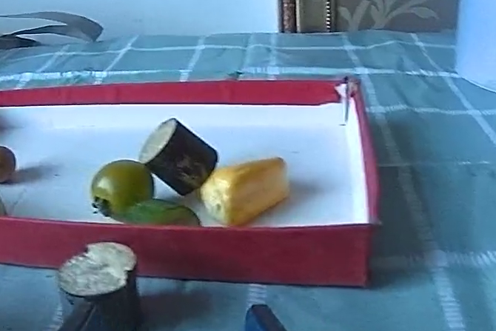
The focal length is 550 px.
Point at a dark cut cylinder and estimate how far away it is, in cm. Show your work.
Location: (174, 152)
Opposite edges: (161, 179), (196, 134)
Size in the image = √((196 − 161)² + (179 − 134)²) = 57 px
Physical size ≈ 3.2 cm
Distance = focal length × physical size / size in the image = 550 × 3.2 / 57 = 30.9 cm
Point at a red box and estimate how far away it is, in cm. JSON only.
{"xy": [317, 239], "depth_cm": 23.2}
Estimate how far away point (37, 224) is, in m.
0.26
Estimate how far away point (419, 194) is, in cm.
31.1
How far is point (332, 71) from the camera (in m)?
0.53
